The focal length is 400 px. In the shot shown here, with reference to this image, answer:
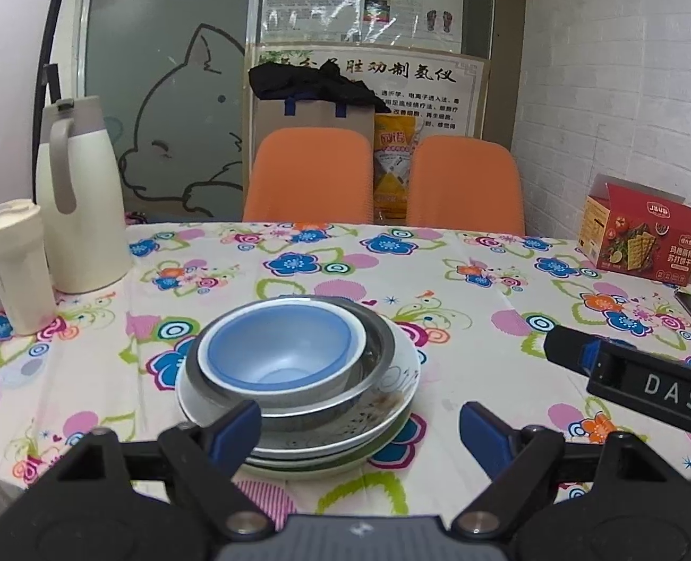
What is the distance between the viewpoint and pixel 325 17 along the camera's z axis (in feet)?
4.13

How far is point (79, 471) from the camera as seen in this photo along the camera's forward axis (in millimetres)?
70

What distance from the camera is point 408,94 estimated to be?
4.555ft

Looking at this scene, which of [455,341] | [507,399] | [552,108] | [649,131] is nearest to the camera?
[507,399]

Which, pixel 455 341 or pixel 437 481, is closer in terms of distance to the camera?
pixel 437 481

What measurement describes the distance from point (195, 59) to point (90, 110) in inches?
47.94

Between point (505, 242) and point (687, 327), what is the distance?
0.36 metres

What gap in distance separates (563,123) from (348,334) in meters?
1.16

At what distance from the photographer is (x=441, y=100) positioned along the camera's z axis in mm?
1393

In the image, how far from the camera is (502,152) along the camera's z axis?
3.575ft

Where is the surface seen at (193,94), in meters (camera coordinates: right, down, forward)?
(-0.626, -0.771, 1.411)

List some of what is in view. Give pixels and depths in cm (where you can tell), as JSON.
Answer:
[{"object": "metal bowl", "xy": [374, 354], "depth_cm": 24.8}, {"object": "cream jug", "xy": [77, 203], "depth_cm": 39.4}, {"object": "patterned white plate", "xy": [395, 383], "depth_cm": 24.9}, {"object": "cream tumbler", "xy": [16, 266]}, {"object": "blue bowl", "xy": [281, 346], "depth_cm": 29.9}]

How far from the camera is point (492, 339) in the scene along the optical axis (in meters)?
0.38

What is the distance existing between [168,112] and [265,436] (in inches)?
64.02

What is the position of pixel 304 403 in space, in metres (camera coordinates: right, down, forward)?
(-0.023, 0.068, 0.212)

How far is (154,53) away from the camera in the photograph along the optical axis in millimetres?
1318

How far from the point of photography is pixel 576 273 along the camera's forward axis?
56.3 centimetres

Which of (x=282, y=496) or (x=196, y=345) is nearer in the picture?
(x=282, y=496)
